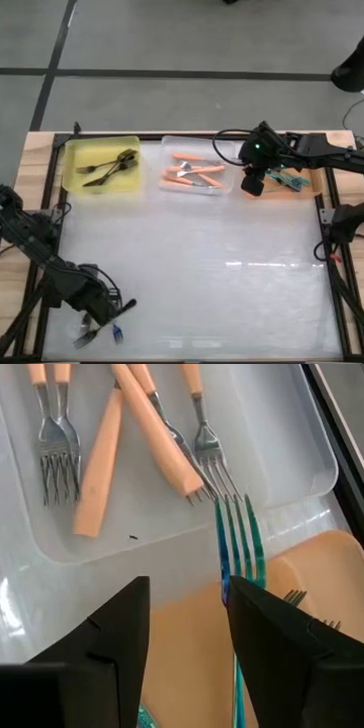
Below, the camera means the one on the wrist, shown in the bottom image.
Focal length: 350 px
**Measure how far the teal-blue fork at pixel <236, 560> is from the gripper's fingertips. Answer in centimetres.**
9

